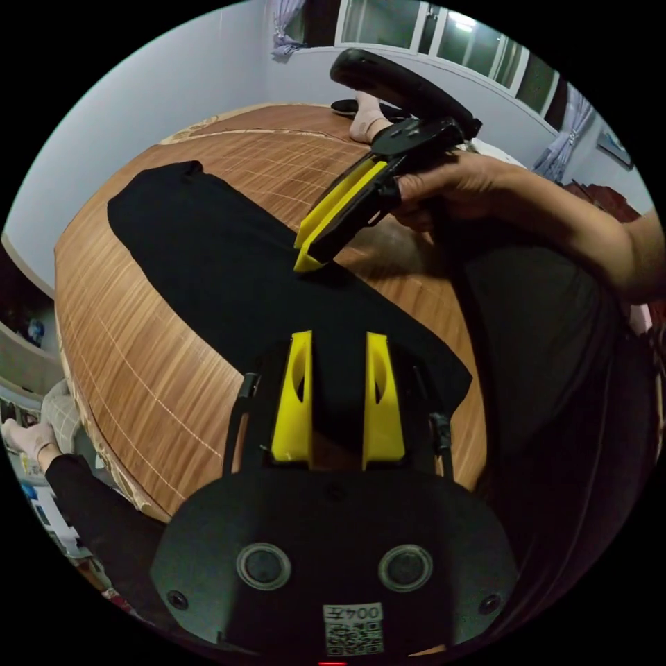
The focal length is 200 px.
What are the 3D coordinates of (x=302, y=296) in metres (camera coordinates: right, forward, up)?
(-0.042, 0.244, 0.055)

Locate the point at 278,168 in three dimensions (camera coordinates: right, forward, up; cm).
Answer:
(-13.8, 35.5, 41.3)

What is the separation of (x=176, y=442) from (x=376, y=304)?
30.1cm

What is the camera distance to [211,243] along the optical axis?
0.847ft

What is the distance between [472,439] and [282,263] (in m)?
0.36

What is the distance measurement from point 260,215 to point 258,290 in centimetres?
15.1

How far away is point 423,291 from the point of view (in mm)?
272

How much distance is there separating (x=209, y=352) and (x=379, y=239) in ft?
0.99

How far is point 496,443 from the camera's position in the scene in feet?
0.65

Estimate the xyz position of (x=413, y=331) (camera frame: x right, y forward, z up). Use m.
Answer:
(0.103, 0.247, 0.010)

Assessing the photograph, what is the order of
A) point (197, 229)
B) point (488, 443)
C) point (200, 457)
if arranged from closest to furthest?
point (200, 457) < point (488, 443) < point (197, 229)

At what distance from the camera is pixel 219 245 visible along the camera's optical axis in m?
0.26

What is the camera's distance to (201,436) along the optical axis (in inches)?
6.81

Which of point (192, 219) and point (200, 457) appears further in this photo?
point (192, 219)

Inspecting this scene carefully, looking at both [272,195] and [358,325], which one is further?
[272,195]

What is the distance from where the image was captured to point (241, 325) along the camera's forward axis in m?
0.23

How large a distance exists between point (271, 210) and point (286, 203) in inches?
1.31

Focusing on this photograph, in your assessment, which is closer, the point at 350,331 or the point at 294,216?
the point at 350,331

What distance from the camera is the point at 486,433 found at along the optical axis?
218 mm

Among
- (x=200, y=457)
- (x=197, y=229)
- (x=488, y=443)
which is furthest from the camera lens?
(x=197, y=229)

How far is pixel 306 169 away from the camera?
1.178 ft

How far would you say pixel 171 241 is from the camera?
10.13 inches

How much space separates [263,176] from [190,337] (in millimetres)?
394
